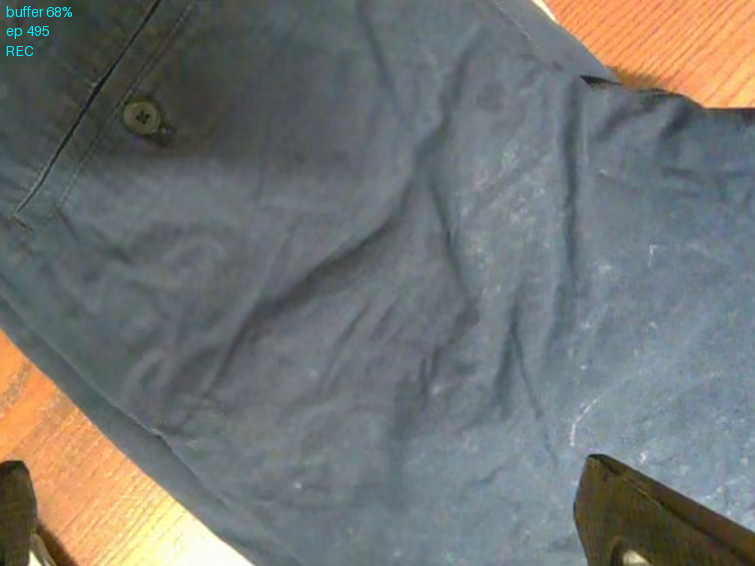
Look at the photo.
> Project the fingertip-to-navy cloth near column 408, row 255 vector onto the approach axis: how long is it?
163 mm
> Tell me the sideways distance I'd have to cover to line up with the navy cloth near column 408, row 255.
right 47 mm
